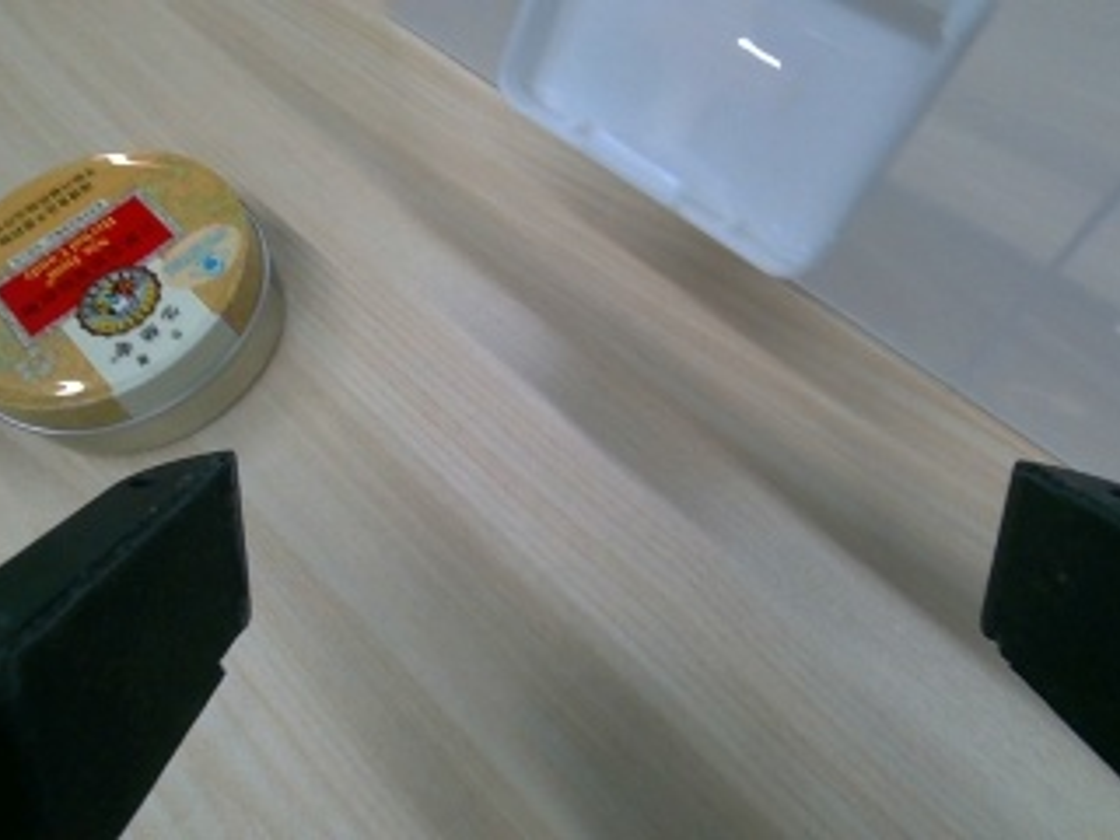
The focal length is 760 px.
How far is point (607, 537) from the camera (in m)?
0.156
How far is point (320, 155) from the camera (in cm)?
20.8
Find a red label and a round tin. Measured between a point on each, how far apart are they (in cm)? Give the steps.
Red label: pixel (40, 292), depth ≈ 16.4 cm
Round tin: pixel (110, 313), depth ≈ 16.1 cm
Offset in the image plane ≈ 1.8 cm
Depth offset = 16.4 - 16.1 = 0.3 cm
Distance = √(offset in the image plane² + depth offset²) = √(1.8² + 0.3²) = 1.8 cm
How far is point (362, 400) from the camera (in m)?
0.173
